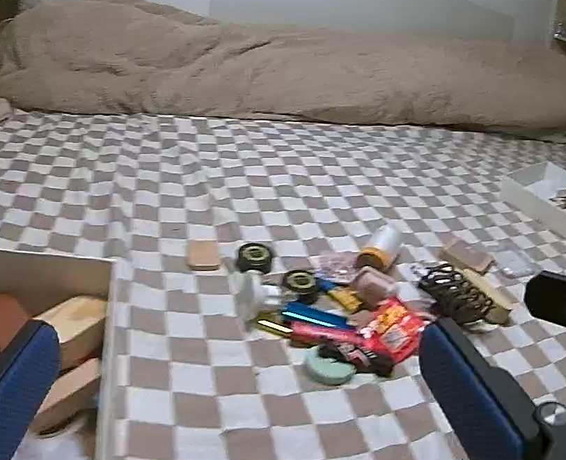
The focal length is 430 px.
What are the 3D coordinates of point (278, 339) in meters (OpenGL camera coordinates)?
(-0.003, -0.115, -0.442)

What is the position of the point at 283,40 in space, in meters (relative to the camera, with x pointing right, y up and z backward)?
(0.008, 0.515, -1.089)

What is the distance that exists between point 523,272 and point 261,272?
0.407 metres

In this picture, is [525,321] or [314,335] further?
[525,321]

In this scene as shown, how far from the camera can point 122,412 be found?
0.323 meters

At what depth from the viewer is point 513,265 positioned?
60.5 cm

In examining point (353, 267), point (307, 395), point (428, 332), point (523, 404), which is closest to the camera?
point (523, 404)

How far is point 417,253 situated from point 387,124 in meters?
0.589

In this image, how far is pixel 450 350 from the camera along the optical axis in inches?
3.82

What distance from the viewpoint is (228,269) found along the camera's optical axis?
1.753 feet

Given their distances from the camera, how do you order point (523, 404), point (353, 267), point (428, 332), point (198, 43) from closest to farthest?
point (523, 404)
point (428, 332)
point (353, 267)
point (198, 43)

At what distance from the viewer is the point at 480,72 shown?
1118mm

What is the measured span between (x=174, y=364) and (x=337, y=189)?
1.498 feet

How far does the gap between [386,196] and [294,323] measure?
392 millimetres

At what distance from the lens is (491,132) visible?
3.887ft

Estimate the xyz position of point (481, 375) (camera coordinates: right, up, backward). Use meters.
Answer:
(0.045, -0.033, -0.085)

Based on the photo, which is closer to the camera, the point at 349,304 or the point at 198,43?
the point at 349,304

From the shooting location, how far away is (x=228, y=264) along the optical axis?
1.783 feet

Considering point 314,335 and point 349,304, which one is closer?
point 314,335

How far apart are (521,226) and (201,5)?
104.7 centimetres

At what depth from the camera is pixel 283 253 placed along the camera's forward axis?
57.7cm

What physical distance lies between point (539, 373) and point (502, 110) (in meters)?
0.931

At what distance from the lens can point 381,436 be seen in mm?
342
